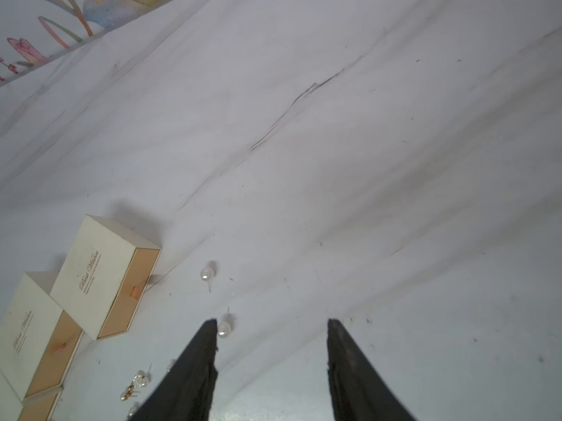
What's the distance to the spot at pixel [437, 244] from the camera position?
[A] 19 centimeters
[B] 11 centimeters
A
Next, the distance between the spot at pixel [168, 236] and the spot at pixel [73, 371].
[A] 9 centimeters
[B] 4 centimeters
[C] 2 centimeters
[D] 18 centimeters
D
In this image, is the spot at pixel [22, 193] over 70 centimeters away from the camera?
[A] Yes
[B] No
B
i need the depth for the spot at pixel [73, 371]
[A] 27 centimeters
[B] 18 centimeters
A
